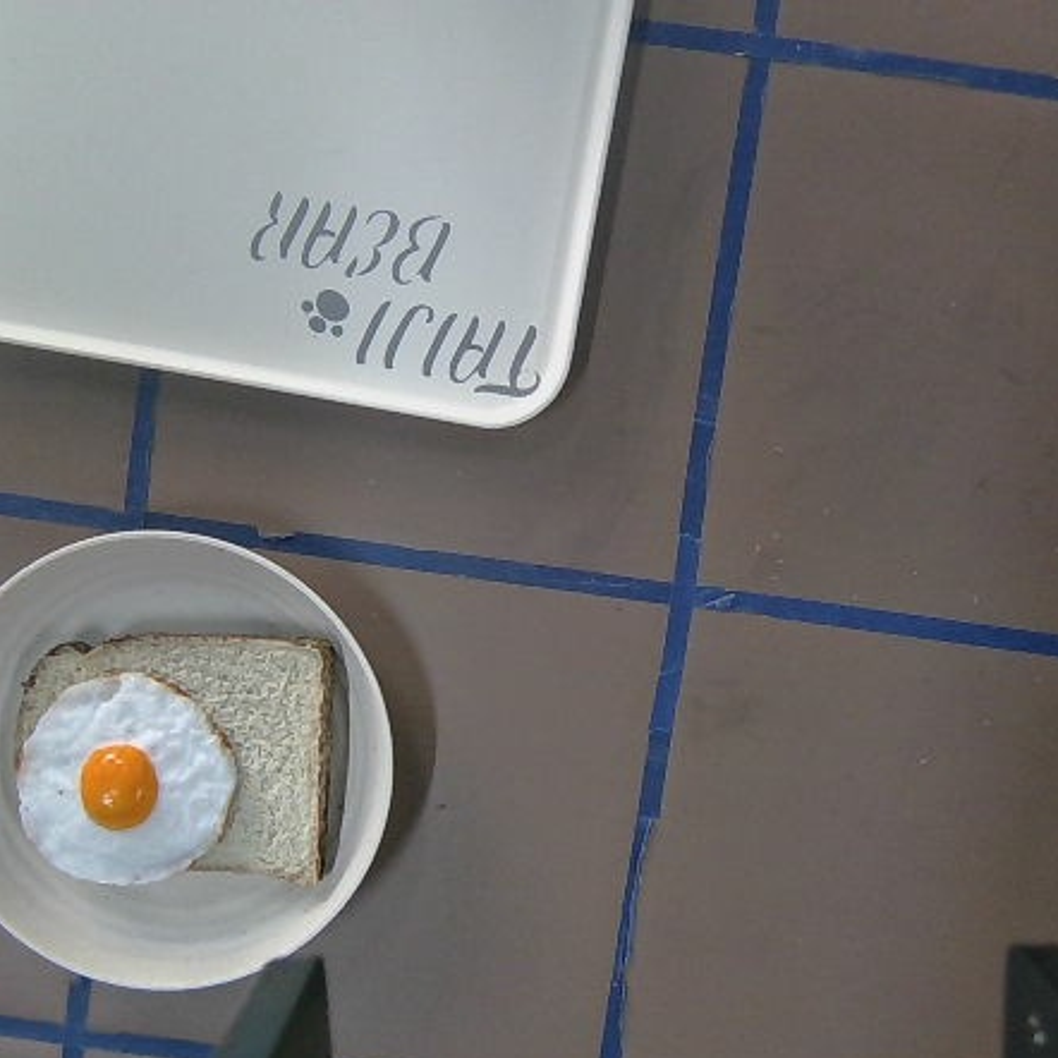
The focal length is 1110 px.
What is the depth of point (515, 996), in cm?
50.2
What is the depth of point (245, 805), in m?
0.477
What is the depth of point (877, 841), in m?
0.497
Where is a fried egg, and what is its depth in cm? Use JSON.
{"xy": [128, 771], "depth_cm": 46.4}
